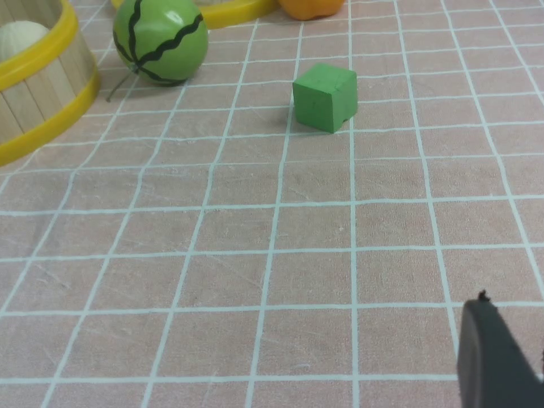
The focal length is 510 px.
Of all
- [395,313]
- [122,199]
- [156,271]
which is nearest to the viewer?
[395,313]

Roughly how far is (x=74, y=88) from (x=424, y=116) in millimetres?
283

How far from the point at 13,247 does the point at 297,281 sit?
0.611ft

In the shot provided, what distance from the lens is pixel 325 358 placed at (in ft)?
0.804

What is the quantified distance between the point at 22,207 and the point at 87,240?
0.068 meters

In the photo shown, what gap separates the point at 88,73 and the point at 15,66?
0.258ft

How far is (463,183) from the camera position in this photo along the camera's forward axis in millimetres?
321

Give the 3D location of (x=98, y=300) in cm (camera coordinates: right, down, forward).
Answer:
(-9.6, 5.4, 29.4)

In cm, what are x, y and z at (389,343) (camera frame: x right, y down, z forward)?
(5.7, 6.8, 24.6)

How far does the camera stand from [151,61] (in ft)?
1.427

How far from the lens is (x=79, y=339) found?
0.909ft

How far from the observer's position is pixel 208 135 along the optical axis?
40.3 centimetres

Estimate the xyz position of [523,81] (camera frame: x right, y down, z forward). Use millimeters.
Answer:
(199, -97, 398)

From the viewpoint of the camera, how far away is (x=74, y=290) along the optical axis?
0.303 meters

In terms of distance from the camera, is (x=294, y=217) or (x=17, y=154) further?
(x=17, y=154)

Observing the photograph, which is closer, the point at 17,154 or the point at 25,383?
the point at 25,383

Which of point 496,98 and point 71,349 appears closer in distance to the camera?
point 71,349

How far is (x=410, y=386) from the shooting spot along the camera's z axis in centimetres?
22.8

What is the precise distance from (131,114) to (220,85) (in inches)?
3.12

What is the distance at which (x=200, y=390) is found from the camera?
0.799ft

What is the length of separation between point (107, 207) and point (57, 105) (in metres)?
0.123

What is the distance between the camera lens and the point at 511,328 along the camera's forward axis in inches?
9.48

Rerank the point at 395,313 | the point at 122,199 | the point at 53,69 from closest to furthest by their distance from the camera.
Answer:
the point at 395,313 → the point at 122,199 → the point at 53,69
